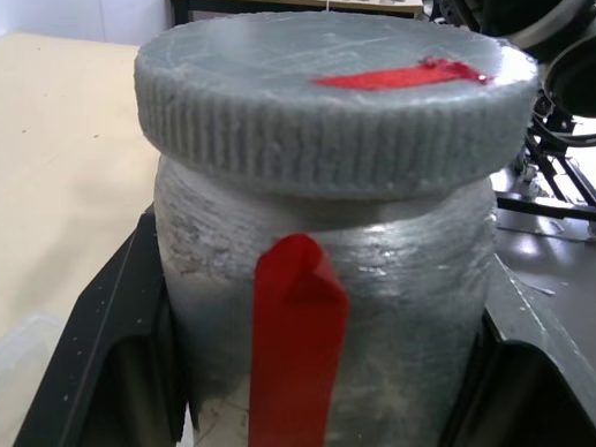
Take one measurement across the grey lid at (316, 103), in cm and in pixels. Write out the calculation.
Physical size ≈ 5.0 cm
Opposite edges: (137, 92), (528, 118)
Size in the image = √((528 - 137)² + (118 - 92)²) = 392 px
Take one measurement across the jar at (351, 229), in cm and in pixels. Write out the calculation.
Physical size ≈ 4.6 cm
Opposite edges: (157, 229), (492, 229)
Size in the image = 492 - 157 = 335 px
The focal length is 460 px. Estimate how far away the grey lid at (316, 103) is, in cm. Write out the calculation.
Depth = focal length × physical size / size in the image = 460 × 5.0 / 392 = 5.9 cm
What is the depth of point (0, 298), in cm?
30.2
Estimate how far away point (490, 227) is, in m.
0.061
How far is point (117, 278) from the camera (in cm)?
6.7
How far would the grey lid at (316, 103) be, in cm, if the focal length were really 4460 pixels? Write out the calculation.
Depth = focal length × physical size / size in the image = 4460 × 5.0 / 392 = 56.9 cm
